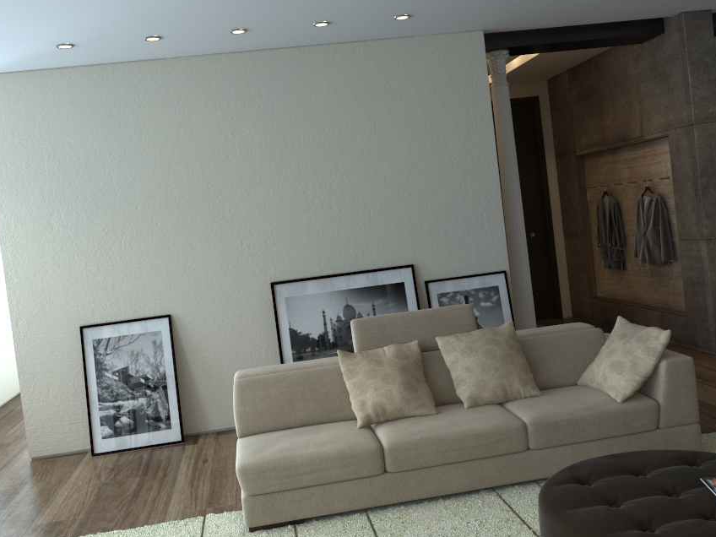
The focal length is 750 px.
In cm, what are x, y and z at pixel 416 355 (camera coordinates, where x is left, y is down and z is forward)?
(-35, 53, 456)

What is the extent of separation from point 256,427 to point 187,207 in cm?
222

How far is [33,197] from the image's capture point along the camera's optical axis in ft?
18.8

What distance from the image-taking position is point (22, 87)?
568 cm

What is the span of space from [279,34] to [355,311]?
7.33 feet

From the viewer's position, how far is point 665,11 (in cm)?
634

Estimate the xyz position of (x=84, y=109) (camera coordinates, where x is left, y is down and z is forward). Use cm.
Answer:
(213, -124, 575)

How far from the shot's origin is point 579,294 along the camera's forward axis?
30.3 feet

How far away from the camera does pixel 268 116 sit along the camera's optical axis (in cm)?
596

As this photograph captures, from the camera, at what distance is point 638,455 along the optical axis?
3.43 m

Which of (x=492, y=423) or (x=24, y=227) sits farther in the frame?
(x=24, y=227)

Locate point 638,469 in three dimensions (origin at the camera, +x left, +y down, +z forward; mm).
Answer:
(-1216, 868, 3292)

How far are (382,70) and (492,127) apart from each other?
103cm

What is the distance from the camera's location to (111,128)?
5.79 meters

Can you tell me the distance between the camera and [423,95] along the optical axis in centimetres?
614

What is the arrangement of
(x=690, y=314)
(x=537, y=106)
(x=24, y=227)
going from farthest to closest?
(x=537, y=106) > (x=690, y=314) > (x=24, y=227)

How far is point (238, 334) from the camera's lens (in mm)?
6018

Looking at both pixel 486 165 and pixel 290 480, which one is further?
pixel 486 165

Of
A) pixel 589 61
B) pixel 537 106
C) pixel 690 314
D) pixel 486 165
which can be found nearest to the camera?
pixel 486 165

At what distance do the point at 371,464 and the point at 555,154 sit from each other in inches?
252

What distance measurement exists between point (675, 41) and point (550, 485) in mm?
4876

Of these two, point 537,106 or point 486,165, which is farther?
point 537,106

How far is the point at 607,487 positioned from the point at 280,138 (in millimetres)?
3843
